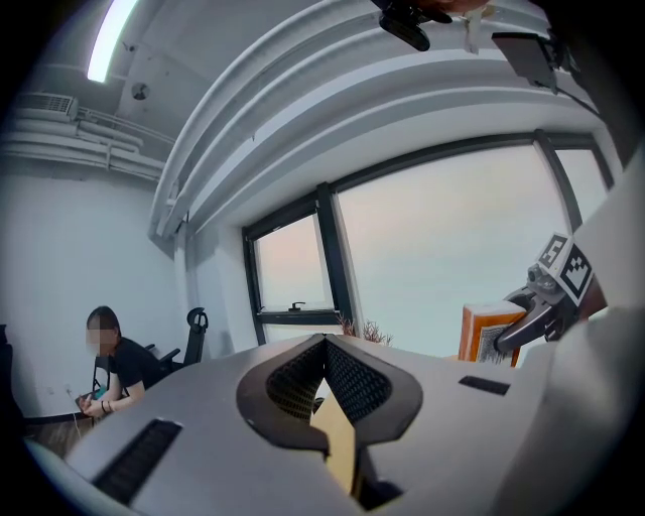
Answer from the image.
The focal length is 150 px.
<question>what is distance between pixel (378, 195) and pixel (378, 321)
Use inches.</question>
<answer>31.8 in</answer>
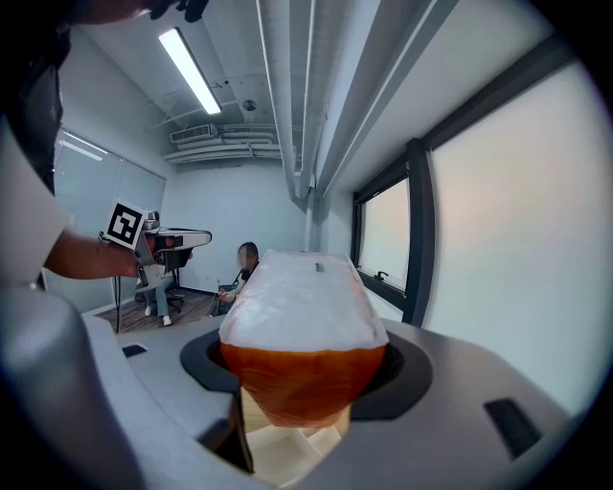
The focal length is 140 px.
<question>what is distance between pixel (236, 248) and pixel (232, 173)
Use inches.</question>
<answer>58.7 in</answer>
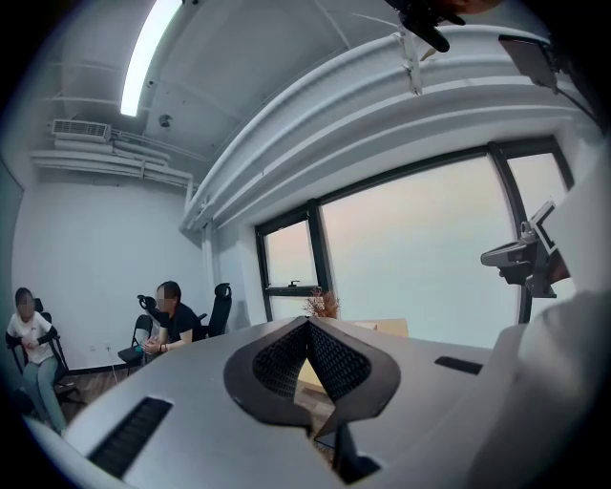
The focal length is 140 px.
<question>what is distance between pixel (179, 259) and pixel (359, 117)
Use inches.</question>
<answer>110.1 in</answer>
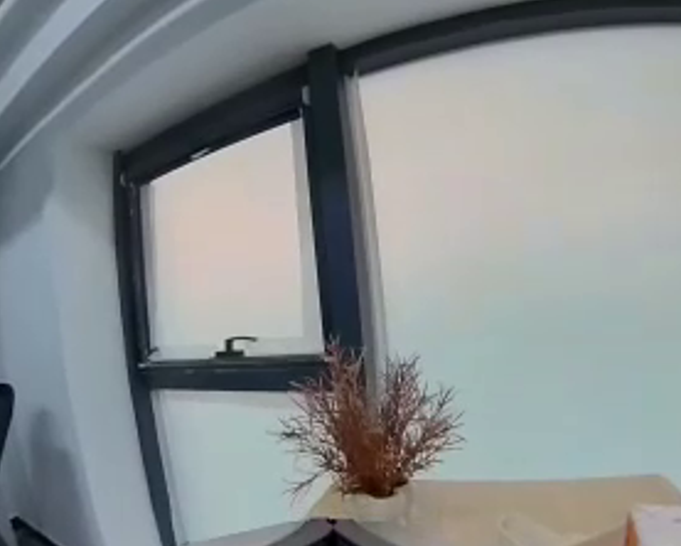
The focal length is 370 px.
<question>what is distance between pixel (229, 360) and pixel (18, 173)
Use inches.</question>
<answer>49.1 in</answer>
